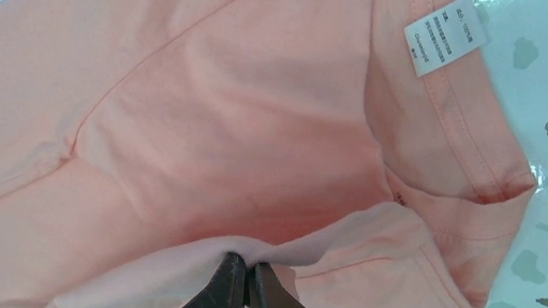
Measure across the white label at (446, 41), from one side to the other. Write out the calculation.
Actual size ≈ 2.5 cm
Edge pixels: (432, 13), (455, 59)
Size in pixels = √((455 - 432)² + (59 - 13)²) = 51 px
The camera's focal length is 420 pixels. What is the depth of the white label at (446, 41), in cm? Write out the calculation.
Depth = focal length × actual size / size in pixels = 420 × 2.5 / 51 = 20.6 cm
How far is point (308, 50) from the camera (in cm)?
22.8
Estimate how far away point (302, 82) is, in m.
0.235
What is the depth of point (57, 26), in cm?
26.7
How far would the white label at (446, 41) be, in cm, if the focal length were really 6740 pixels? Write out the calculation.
Depth = focal length × actual size / size in pixels = 6740 × 2.5 / 51 = 330.4 cm
